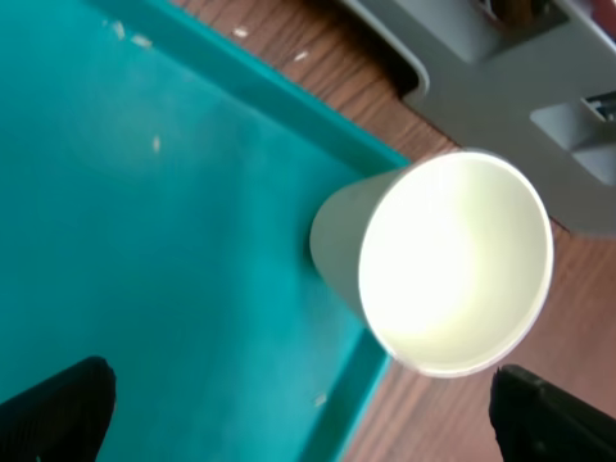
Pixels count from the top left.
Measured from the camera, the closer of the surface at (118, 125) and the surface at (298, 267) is the surface at (118, 125).
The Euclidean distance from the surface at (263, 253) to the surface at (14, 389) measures 123 millimeters.
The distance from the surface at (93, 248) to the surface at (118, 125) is 55 millimeters.
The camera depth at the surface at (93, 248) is 181 millimeters.
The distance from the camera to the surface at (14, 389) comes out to 178 millimeters.
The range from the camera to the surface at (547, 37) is 136 millimeters.
